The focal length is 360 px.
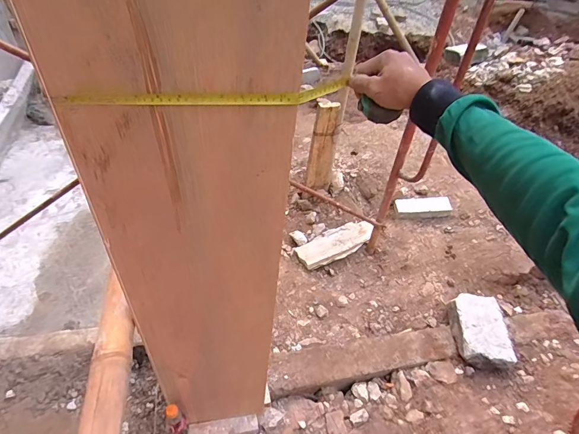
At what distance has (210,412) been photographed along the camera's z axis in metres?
1.251

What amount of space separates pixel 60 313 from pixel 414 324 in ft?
5.289

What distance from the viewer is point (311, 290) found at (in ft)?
5.910

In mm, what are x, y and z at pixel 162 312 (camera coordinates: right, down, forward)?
(-268, 202, 767)

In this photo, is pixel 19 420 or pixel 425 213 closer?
pixel 19 420

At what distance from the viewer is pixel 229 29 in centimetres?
40.4

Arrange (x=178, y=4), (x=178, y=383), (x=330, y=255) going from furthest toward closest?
1. (x=330, y=255)
2. (x=178, y=383)
3. (x=178, y=4)

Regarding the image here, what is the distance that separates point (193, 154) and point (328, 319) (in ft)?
4.449

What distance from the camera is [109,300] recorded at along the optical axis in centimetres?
78.9

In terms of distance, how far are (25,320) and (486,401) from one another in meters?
1.947

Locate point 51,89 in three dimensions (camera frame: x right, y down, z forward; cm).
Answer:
(-26.3, -14.1, 40.2)

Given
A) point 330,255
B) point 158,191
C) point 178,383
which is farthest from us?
point 330,255

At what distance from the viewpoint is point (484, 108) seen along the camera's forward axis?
1.345 ft

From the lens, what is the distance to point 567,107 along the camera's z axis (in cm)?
227.9

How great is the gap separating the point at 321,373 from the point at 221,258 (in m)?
1.009

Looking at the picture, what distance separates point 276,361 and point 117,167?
120.8 centimetres

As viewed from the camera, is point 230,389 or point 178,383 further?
point 230,389

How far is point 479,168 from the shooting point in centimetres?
39.6

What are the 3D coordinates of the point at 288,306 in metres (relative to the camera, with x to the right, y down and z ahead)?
(-0.004, 0.423, 1.724)

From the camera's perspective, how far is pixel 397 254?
6.317ft

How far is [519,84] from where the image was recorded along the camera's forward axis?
2.405 meters

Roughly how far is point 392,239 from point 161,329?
4.669ft

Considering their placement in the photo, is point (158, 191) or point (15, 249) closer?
point (158, 191)
